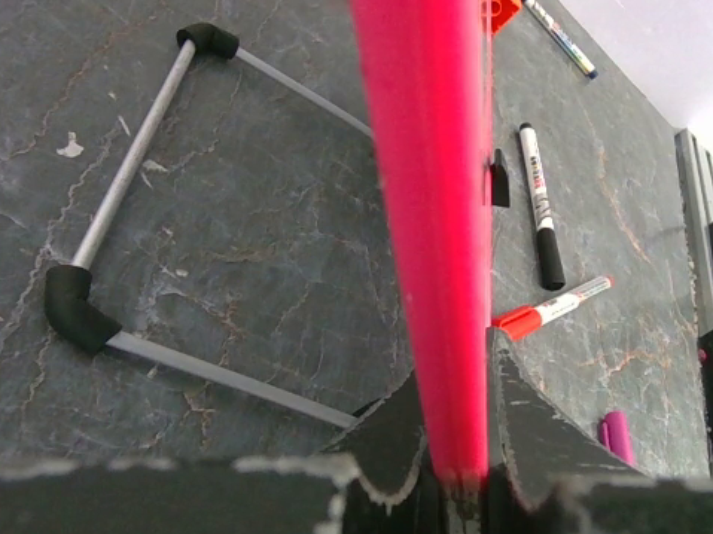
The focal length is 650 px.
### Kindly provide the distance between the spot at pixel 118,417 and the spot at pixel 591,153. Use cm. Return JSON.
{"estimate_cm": 42.7}

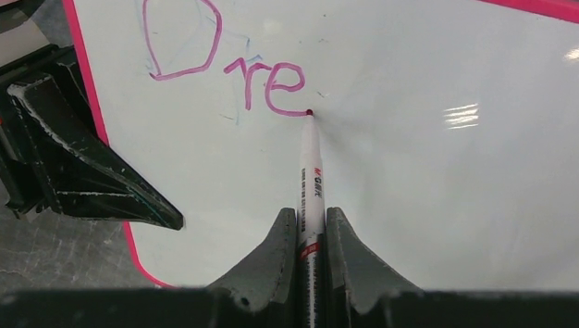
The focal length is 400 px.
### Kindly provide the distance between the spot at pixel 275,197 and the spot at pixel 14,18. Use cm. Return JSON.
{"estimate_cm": 16.7}

